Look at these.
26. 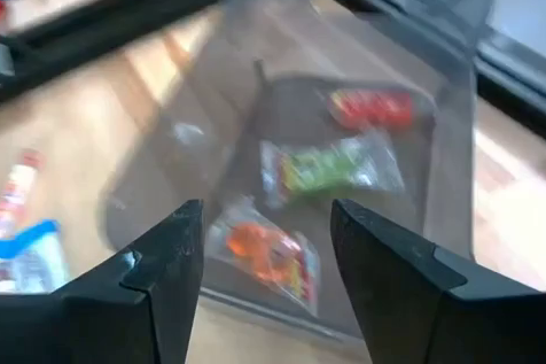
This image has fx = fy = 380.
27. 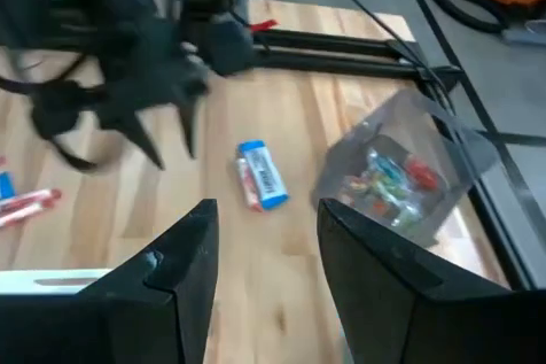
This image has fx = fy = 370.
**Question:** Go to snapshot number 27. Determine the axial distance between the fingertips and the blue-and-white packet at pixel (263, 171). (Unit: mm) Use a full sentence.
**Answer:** The gripper's remaining advance to be level with the blue-and-white packet at pixel (263, 171) is 318 mm.

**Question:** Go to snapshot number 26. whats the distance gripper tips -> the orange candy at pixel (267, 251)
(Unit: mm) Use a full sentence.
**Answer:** The straight-line distance between the gripper tips and the orange candy at pixel (267, 251) is 95 mm.

